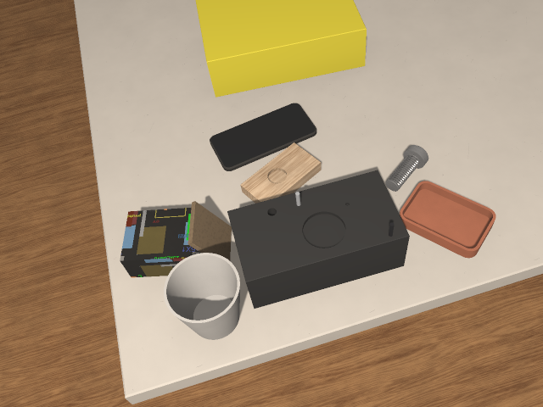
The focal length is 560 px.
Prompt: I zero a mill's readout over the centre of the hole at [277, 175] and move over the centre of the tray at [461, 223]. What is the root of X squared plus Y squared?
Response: approx. 0.220 m

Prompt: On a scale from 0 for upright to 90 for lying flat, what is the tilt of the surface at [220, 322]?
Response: approx. 9°

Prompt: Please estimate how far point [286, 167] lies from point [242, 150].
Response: approx. 0.076 m

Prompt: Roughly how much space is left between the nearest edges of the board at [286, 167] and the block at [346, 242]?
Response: approx. 0.027 m

